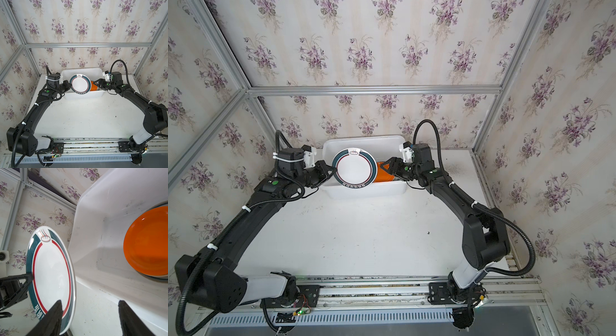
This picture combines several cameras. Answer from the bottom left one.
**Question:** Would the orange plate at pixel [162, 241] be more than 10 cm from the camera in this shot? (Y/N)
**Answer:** Y

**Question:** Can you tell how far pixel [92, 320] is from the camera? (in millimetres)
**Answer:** 402 mm

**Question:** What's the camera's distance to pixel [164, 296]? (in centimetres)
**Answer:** 22.3 cm

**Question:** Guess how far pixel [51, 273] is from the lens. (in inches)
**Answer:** 7.7 in

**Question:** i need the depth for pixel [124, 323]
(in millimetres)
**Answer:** 63 mm

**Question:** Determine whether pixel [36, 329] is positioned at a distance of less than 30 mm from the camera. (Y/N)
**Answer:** N

